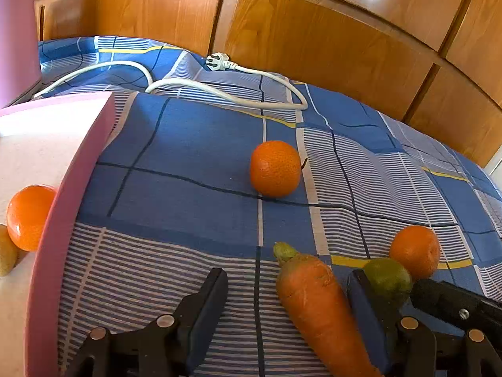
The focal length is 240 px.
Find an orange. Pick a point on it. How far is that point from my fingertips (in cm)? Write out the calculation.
Where the fingertips would meet: pixel (286, 273), depth: about 13.1 cm
Orange: pixel (274, 165), depth: about 15.2 cm
Ahead = object depth - fingertip depth = 15.2 - 13.1 = 2.1 cm
Right of the fingertips: about -0.8 cm
Down from the fingertips: about -6.3 cm
Straight-line distance = sqrt(ahead^2 + right^2 + down^2) = sqrt(2.1^2 + (-0.8)^2 + (-6.3)^2) = 6.7 cm
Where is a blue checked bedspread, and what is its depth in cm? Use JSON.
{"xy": [170, 208], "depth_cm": 13.5}
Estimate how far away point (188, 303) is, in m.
0.081
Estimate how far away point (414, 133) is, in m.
0.392
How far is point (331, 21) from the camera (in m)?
0.290
